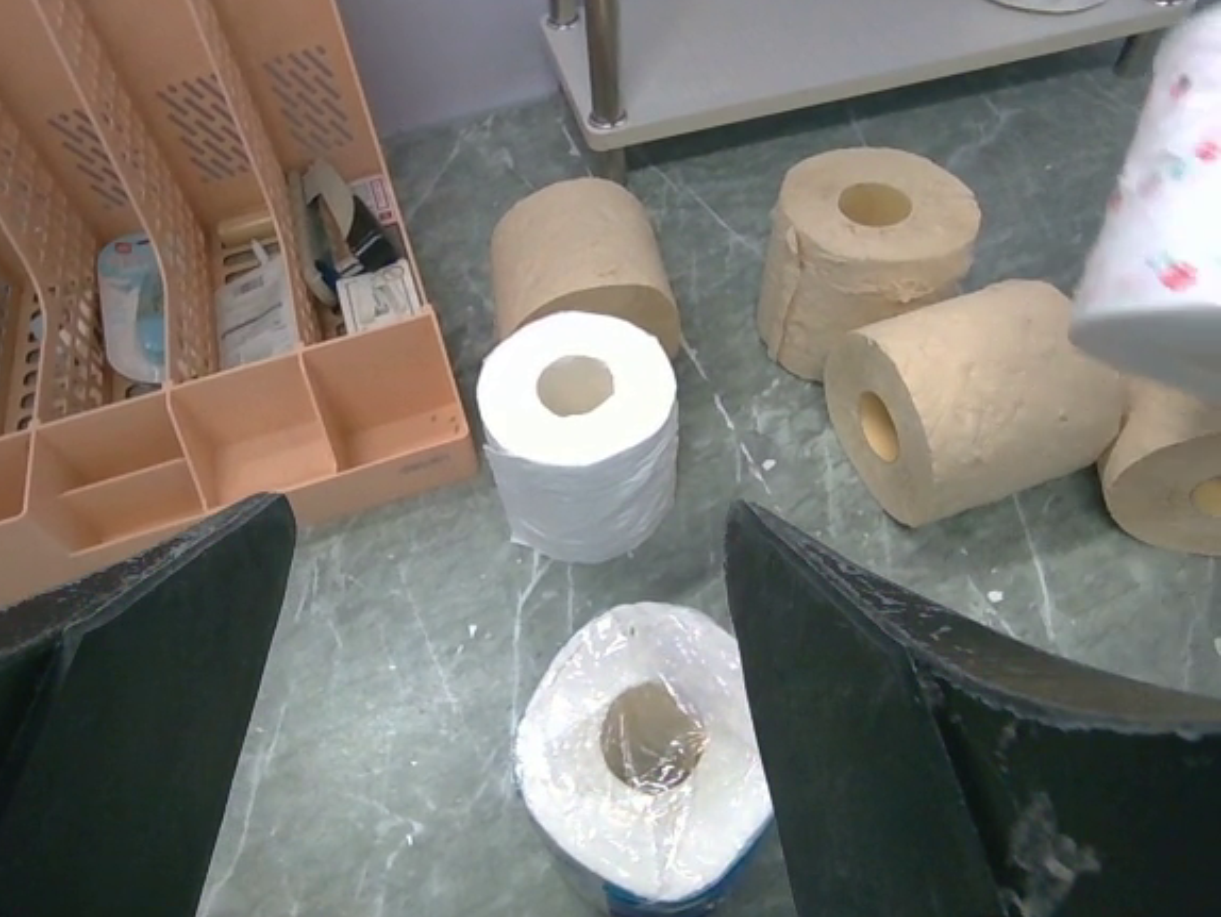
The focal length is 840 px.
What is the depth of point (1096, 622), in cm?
43.3
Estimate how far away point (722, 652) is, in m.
0.332
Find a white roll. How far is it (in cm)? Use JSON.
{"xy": [579, 386], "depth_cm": 45.5}
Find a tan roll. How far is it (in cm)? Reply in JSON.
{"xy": [873, 226], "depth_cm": 51.3}
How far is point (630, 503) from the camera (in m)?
0.449
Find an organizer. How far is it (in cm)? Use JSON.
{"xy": [88, 73], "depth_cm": 51.9}
